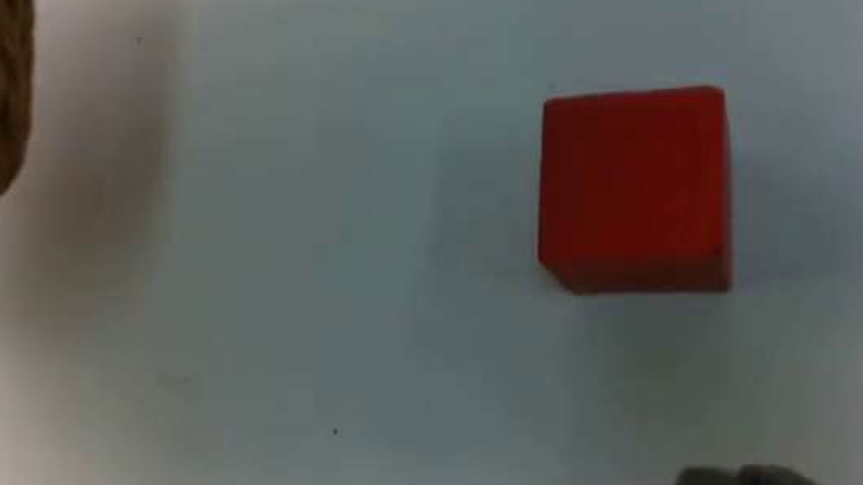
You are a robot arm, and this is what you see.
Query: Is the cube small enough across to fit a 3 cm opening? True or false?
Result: false
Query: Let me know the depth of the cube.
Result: 28 cm from the camera.
